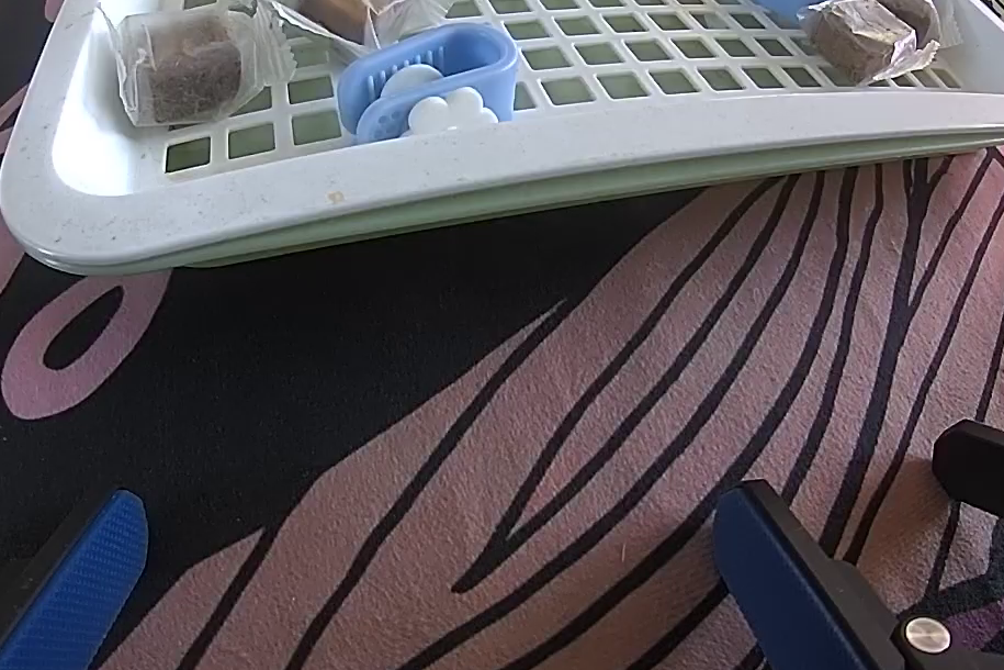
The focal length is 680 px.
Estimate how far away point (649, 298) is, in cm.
14.0
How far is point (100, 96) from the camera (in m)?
0.14
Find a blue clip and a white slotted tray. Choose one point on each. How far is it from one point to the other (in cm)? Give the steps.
Blue clip: at (473, 56), depth ~ 14.2 cm
White slotted tray: at (655, 76), depth ~ 16.8 cm
Gap across the image ~ 5.2 cm
Depth gap = 16.8 - 14.2 = 2.6 cm
Straight-line distance = sqrt(gap across the image**2 + depth gap**2) = sqrt(5.2**2 + 2.6**2) = 5.8 cm
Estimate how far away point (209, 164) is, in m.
0.15
